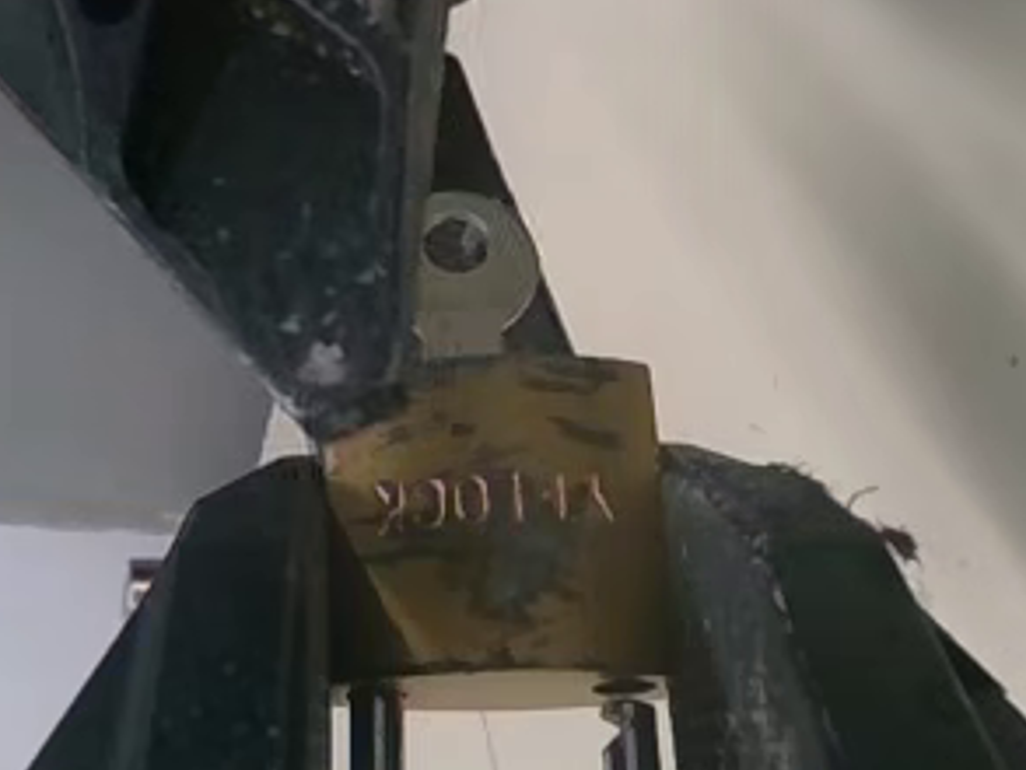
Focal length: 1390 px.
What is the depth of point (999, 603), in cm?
19.3
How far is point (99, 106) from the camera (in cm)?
8.8
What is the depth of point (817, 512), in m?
0.081
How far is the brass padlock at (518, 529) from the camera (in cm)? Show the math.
True size ~ 2.1 cm
Edges: (347, 536), (658, 525)
Size in pixels = sqrt((658 - 347)**2 + (536 - 525)**2) = 311 px
Distance from the camera = focal length * true size / size in pixels = 1390 * 2.1 / 311 = 9.4 cm
